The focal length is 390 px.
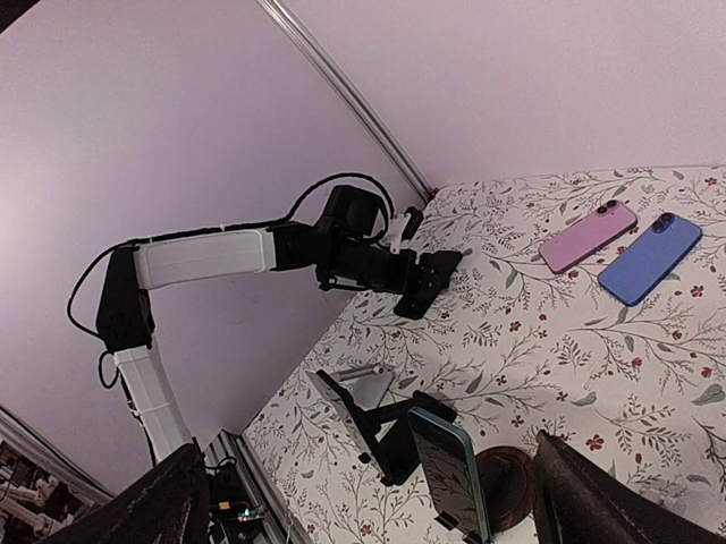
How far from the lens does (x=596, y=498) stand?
61mm

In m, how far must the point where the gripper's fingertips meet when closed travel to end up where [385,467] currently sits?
0.340

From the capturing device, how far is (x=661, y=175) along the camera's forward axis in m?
0.446

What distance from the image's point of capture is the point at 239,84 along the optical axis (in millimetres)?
703

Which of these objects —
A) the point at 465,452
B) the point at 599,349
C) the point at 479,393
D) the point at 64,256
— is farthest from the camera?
the point at 64,256

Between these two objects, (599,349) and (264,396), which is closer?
(599,349)

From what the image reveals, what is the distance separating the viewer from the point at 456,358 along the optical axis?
498 millimetres

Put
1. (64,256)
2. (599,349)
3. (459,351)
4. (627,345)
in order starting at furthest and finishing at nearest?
(64,256) → (459,351) → (599,349) → (627,345)

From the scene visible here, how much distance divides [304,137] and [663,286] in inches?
27.95

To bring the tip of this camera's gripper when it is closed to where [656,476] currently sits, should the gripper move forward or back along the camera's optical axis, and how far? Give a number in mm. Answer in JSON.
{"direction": "forward", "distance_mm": 138}

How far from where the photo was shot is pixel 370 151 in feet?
2.869

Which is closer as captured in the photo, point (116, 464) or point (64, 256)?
point (64, 256)

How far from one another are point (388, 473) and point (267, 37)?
83.5 cm

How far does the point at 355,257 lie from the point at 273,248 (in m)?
0.116

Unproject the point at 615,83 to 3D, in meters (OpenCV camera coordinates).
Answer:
(0.353, -0.263, 0.421)

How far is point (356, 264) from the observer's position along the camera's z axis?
1.745 feet

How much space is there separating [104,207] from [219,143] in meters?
0.257

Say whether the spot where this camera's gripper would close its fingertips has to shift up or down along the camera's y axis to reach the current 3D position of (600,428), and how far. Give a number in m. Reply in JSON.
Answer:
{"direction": "down", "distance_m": 0.100}

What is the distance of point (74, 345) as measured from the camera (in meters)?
0.582

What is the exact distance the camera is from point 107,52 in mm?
553

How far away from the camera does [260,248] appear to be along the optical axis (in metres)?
0.467

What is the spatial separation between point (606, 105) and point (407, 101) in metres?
0.408

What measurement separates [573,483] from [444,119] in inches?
29.52

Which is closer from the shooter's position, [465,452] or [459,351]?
[465,452]

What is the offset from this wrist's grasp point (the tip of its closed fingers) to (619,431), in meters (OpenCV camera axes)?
(0.238, 0.099, 0.192)

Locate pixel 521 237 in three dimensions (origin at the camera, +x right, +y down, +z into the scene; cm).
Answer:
(25.0, -5.2, 58.2)

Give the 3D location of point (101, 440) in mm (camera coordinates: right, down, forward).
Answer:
(-538, 349, 610)
